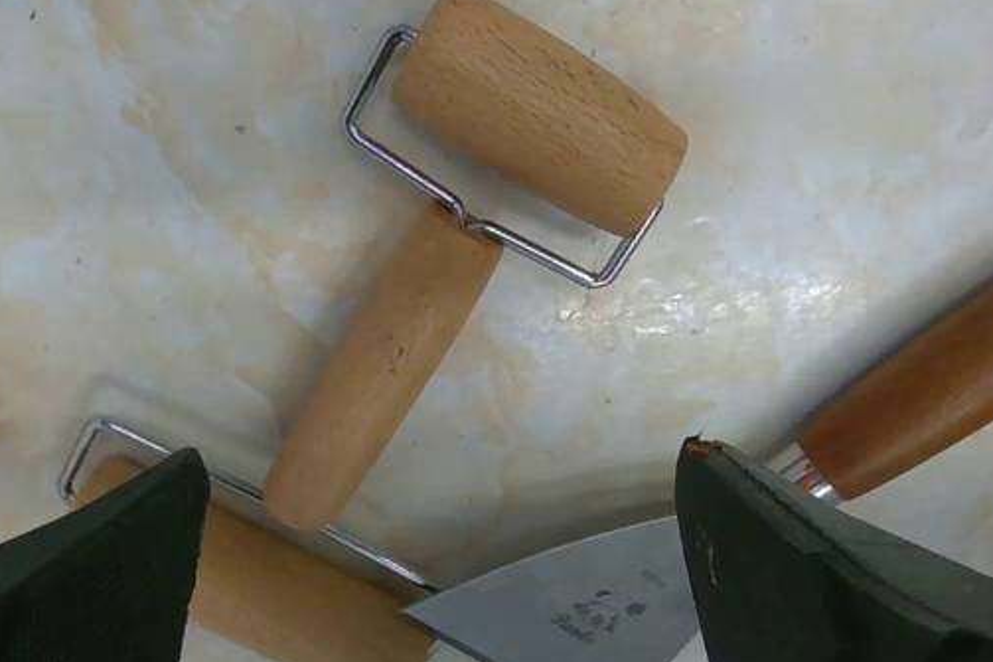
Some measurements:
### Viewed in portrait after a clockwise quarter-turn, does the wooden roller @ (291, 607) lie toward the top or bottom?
Top.

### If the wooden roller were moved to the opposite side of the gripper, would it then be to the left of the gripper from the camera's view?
No.

